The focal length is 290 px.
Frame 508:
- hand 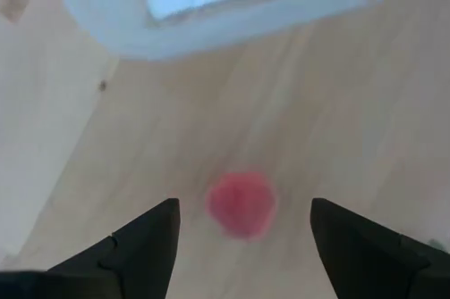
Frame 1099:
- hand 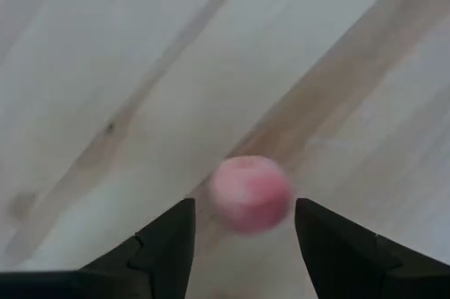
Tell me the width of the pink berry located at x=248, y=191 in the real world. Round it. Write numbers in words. four centimetres
